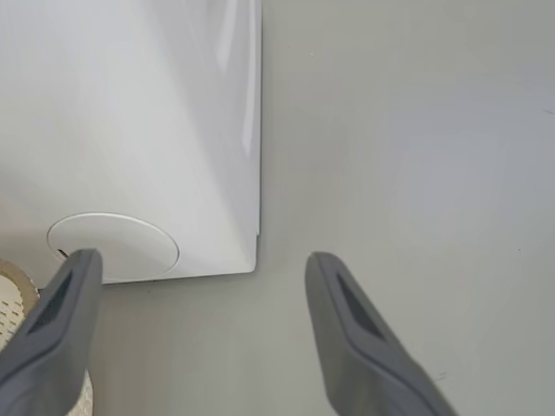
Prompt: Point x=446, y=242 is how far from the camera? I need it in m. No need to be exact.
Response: 0.45 metres.

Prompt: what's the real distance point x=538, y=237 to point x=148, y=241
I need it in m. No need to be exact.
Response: 0.30 metres.

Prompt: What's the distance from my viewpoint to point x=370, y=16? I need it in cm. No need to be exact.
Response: 62 centimetres.

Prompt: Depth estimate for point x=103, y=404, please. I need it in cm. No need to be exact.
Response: 41 centimetres.

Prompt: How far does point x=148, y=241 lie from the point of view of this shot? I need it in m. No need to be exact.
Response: 0.39 metres.

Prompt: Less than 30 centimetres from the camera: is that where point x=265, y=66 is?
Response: No.

